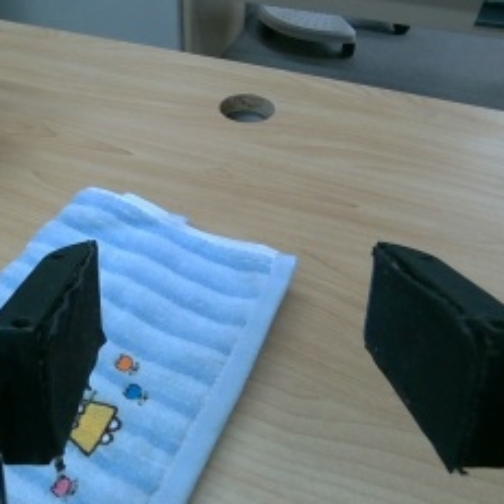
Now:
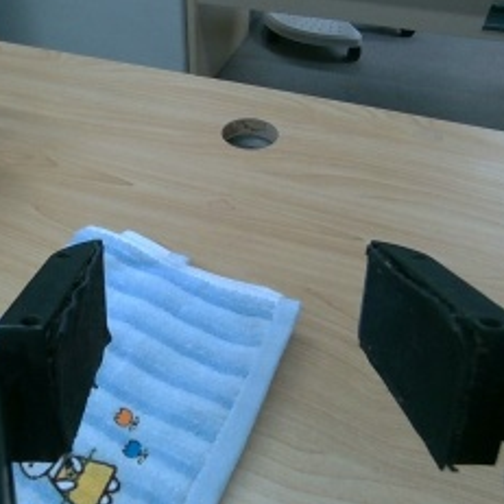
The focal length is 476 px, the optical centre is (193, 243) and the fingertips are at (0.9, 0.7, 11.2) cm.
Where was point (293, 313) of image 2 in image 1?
[290, 267]
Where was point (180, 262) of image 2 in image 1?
[179, 222]
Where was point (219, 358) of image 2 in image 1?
[218, 310]
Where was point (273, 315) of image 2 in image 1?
[271, 269]
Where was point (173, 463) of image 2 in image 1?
[172, 404]
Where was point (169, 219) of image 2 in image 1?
[167, 184]
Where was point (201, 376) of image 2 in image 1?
[200, 326]
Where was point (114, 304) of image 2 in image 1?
[114, 260]
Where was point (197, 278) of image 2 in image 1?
[195, 236]
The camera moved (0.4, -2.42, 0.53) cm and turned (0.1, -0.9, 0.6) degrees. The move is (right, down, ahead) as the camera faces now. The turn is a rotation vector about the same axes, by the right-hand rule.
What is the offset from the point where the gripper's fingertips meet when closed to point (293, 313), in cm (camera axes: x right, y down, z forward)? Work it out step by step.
Same point in image 1: (290, 267)
Lens distortion: small
With the camera's turn undone = (290, 267) rotated by (-0.1, 0.9, -0.6) degrees = (298, 267)
Parallax in y = 267 - 313 = -46 px
Pixels from centre = 267 - 243 = 24 px
Depth = (focal length · move down - pixels from centre · move ahead) / parallax = (476 · (-2.42) - 24 · 0.53) / (-46) = (-1151.92 - 12.72) / (-46) = -1164.64 / (-46) = 25.3 cm
Right of the camera = (x - centre x) · depth / focal length = (293 - 193) · 25.3 / 476 = 5.3 cm
Down from the camera = (y - centre y) · depth / focal length = (313 - 243) · 25.3 / 476 = 3.7 cm
Offset = (right, down, depth) - fingertips = (5.3, 3.7, 25.3) - (0.9, 0.7, 11.2) = (4.4, 3.0, 14.1) cm
Would closing now pinch that exact spot? no
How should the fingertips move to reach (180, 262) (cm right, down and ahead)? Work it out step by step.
Same point in image 1: (179, 222)
Lens distortion: small
With the camera's turn undone = (179, 222) rotated by (-0.1, 0.9, -0.6) degrees = (186, 223)
Parallax in y = 223 - 262 = -39 px
Pixels from centre = 223 - 243 = -20 px
Depth = (focal length · move down - pixels from centre · move ahead) / parallax = (476 · (-2.42) - (-20) · 0.53) / (-39) = (-1151.92 - (-10.6)) / (-39) = -1141.32 / (-39) = 29.3 cm
Right of the camera = (x - centre x) · depth / focal length = (180 - 193) · 29.3 / 476 = -0.8 cm
Down from the camera = (y - centre y) · depth / focal length = (262 - 243) · 29.3 / 476 = 1.2 cm
Offset = (right, down, depth) - fingertips = (-0.8, 1.2, 29.3) - (0.9, 0.7, 11.2) = (-1.7, 0.5, 18.1) cm
Would closing now pinch that exact spot? no
